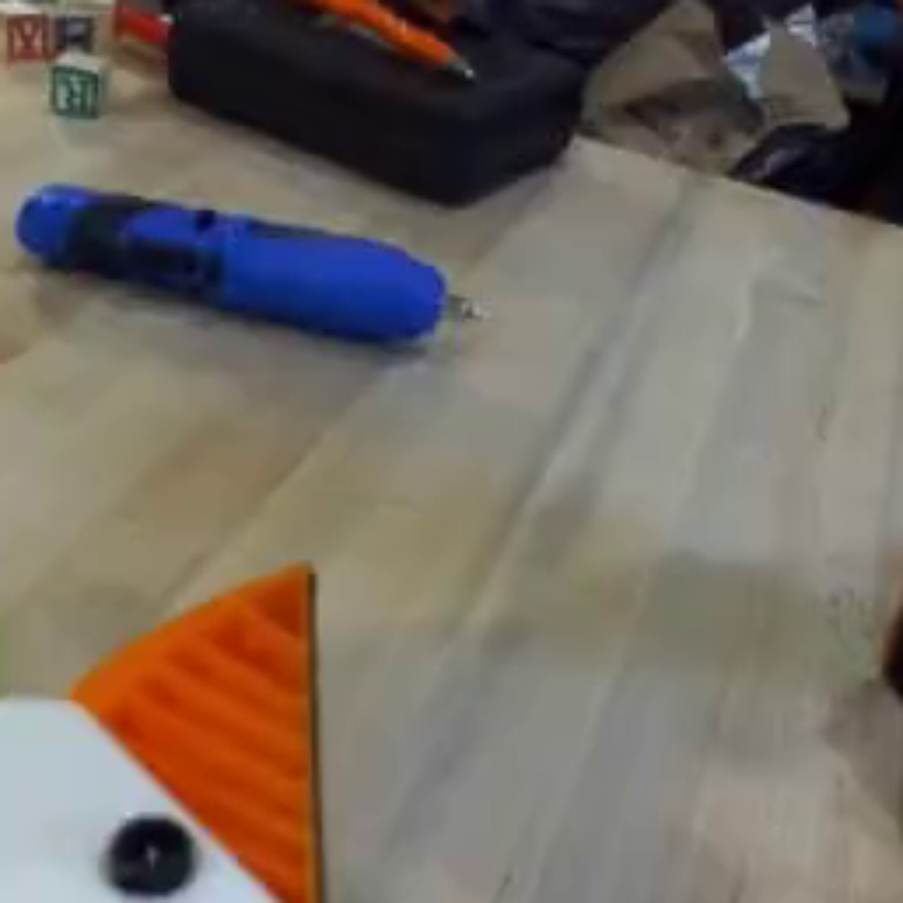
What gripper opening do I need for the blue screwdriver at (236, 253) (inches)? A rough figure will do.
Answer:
2 inches.
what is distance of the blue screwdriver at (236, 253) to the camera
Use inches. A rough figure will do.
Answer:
23 inches.
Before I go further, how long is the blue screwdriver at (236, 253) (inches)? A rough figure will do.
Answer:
8 inches.
